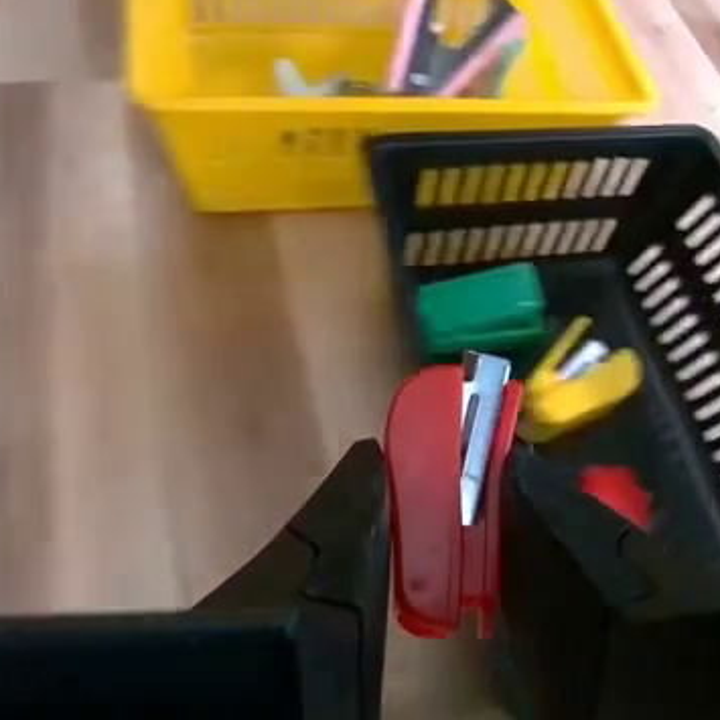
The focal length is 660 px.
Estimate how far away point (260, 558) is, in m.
0.07
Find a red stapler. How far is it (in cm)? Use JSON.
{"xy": [449, 428], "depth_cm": 9.6}
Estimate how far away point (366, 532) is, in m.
0.07
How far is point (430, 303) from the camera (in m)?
0.19
